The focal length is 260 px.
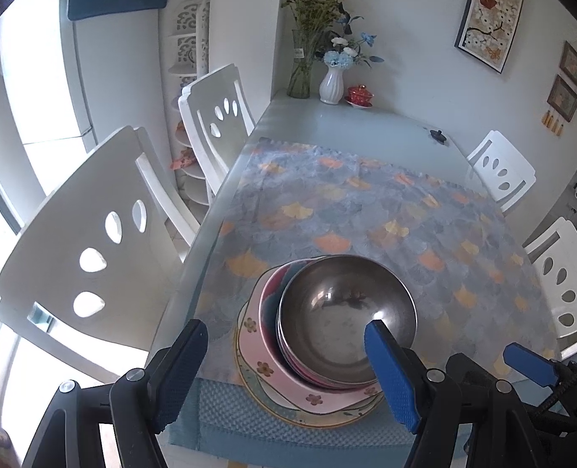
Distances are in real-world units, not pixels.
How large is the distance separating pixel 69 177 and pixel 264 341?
0.998 feet

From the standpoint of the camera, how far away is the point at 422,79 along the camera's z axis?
836mm

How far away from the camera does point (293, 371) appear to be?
7.46 inches

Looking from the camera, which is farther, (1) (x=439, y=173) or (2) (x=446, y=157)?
(2) (x=446, y=157)

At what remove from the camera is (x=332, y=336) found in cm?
21.1

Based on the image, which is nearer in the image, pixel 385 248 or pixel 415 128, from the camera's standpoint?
pixel 385 248

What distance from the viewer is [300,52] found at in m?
0.779

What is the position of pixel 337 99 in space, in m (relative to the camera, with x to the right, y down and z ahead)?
(0.188, -0.528, 0.894)

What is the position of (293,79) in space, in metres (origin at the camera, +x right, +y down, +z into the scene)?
(0.023, -0.604, 0.874)

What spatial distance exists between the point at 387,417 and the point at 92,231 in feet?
1.497

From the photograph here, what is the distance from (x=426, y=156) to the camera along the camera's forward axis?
0.730m

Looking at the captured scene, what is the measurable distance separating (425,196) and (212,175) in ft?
1.692

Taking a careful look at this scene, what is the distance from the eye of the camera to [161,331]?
286 millimetres

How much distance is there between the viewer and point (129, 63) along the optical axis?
2.258 feet

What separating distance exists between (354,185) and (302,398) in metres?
0.435

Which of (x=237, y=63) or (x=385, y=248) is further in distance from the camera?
(x=237, y=63)

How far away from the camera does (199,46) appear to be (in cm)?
68.3

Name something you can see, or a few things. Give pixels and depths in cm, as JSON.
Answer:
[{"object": "patterned cloth", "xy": [371, 210], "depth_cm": 48.4}, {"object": "steel bowl", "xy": [341, 311], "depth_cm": 22.4}, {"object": "blue mat", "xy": [287, 437], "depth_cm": 21.8}, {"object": "pink flowered dish", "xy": [274, 378], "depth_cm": 22.3}, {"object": "yellow-rimmed plate", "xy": [308, 420], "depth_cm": 20.9}]
